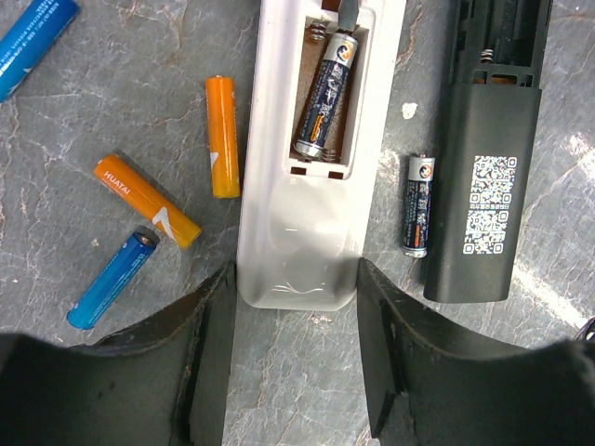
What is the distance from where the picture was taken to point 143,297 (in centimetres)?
14.9

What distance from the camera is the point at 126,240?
5.47 inches

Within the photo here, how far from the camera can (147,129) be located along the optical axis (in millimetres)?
136

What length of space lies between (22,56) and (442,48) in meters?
0.151

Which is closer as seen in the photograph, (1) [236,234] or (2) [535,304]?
(1) [236,234]

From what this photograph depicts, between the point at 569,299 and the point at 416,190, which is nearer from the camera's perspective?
the point at 416,190

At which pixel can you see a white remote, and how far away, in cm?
(307,232), 13.5 cm

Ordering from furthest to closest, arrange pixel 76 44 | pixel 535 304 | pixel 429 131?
pixel 535 304
pixel 429 131
pixel 76 44

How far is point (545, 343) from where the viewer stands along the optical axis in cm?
7.0

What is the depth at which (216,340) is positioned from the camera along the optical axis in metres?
0.109

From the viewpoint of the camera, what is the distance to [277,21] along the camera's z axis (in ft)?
0.391

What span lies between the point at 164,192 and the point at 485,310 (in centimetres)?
15.6

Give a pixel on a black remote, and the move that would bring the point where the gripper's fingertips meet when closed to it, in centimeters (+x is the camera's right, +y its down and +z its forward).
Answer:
(483, 186), offset (7.5, -3.5, -0.4)

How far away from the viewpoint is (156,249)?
146 mm

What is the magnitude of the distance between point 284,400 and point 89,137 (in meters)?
0.139

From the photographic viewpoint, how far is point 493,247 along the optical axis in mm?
152

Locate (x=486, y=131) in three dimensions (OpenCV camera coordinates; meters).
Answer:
(0.071, -0.036, 0.141)

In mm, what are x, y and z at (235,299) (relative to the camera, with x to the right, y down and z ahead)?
(-27, 30, 144)

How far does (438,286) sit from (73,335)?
0.132 metres
